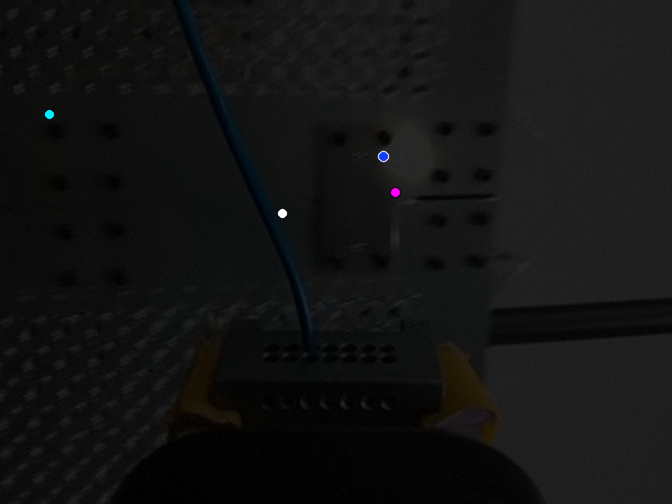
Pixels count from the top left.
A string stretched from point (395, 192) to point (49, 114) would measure 21.8 centimeters.
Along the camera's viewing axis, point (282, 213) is 41.4 centimeters out.
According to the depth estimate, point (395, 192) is 42.1 centimeters from the camera.
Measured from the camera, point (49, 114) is 37.4 centimeters away.
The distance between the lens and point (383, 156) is 41.4 centimeters.
